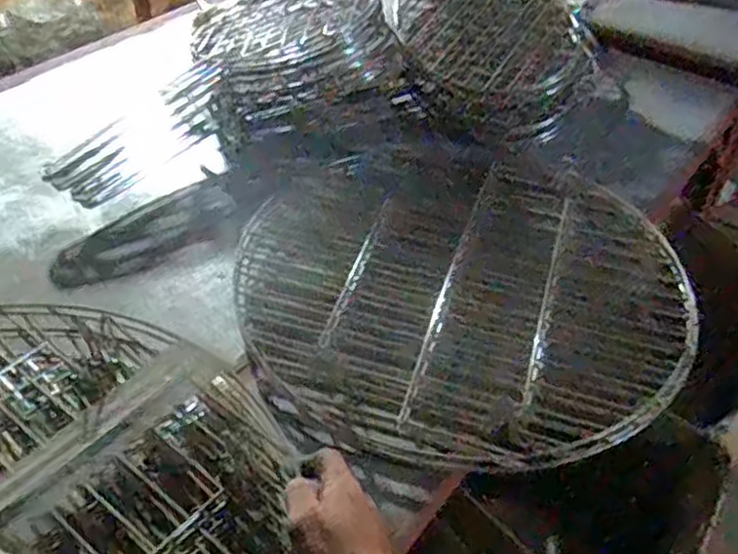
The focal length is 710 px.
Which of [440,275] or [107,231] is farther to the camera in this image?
[107,231]

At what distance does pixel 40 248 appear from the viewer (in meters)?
0.906

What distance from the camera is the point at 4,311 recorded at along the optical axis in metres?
0.692

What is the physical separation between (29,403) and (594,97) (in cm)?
102.1

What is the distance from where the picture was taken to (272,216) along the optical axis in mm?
941

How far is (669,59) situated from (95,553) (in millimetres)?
1281

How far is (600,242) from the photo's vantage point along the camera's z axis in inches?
34.51

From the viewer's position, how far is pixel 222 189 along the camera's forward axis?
1009mm

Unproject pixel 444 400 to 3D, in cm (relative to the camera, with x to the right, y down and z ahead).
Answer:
(7.7, 12.7, 72.4)

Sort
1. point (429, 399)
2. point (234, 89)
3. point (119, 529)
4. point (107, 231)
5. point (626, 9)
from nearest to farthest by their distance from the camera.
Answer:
1. point (119, 529)
2. point (429, 399)
3. point (107, 231)
4. point (234, 89)
5. point (626, 9)

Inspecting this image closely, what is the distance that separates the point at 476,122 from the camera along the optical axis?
1082 mm

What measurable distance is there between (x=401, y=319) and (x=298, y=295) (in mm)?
125

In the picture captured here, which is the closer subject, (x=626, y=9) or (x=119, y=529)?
(x=119, y=529)

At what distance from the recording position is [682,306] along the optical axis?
2.659ft

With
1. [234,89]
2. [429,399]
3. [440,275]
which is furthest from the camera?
[234,89]

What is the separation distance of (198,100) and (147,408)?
0.604 metres

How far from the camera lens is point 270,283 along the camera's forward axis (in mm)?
845

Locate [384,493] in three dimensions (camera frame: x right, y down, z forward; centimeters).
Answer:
(1.5, 20.4, 66.7)

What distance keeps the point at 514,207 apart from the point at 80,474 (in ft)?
2.025

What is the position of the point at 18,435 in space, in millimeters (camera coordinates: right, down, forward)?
(-280, 127, 574)

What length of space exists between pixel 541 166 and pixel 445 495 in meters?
0.539

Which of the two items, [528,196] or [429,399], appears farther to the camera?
[528,196]

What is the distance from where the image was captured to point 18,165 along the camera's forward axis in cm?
104.1
